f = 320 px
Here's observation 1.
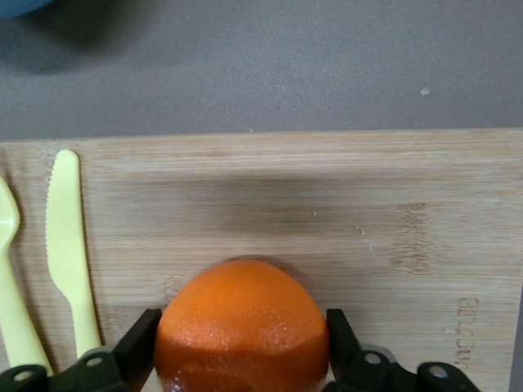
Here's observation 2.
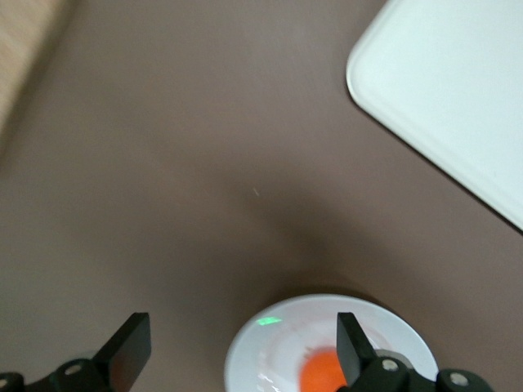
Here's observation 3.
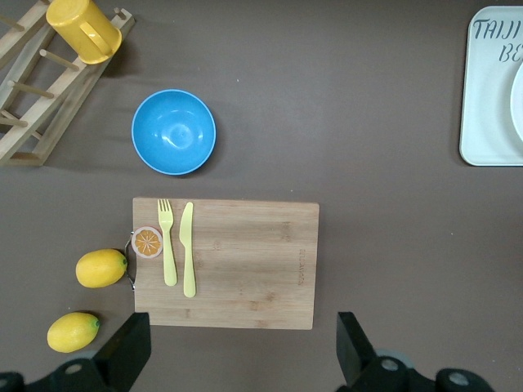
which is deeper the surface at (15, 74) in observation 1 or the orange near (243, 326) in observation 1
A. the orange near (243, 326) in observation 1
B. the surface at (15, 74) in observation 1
B.
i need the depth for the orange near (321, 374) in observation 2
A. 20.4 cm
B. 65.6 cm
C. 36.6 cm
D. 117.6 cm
C.
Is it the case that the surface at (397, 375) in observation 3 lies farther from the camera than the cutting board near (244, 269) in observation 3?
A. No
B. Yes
A.
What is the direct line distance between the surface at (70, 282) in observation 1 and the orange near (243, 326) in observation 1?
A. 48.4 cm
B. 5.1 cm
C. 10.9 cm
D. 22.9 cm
C.
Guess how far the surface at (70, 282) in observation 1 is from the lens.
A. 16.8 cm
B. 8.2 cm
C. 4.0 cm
A.
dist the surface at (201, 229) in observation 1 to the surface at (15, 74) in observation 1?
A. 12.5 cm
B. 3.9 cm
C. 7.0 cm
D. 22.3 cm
A.
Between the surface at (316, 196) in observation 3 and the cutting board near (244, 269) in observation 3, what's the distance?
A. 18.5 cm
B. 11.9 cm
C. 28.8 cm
A.
